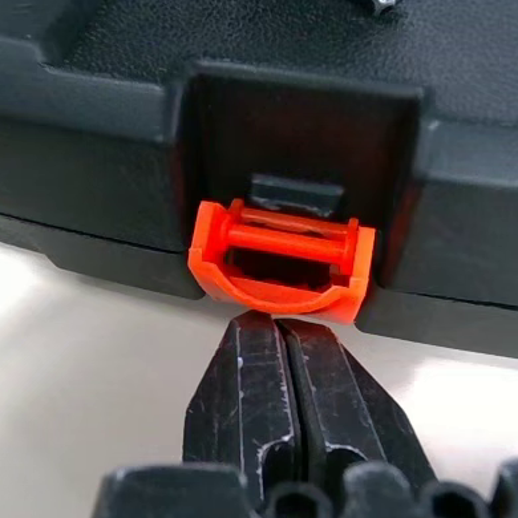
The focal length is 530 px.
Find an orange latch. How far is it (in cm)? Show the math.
Pixel: (343, 247)
Opposite edges: (191, 246), (368, 275)
Size in pixels = sqrt((368 - 191)**2 + (275 - 246)**2) = 179 px
Actual size ~ 2.6 cm
Distance from the camera = focal length * actual size / size in pixels = 530 * 2.6 / 179 = 7.7 cm
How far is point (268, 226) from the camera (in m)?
0.081
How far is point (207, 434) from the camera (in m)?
0.065
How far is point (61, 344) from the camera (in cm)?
12.5
